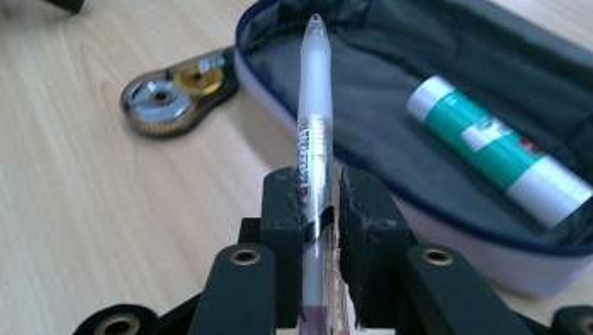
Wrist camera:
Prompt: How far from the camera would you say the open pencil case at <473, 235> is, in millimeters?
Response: 149 mm

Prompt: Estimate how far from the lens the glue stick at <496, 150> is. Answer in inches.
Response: 7.3 in

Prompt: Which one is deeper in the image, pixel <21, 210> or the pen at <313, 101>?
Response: pixel <21, 210>

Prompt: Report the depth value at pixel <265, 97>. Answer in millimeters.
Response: 197 mm

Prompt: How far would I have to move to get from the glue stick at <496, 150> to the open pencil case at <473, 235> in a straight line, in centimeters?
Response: 5.9 cm

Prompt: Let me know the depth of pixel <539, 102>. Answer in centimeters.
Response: 20.5 cm

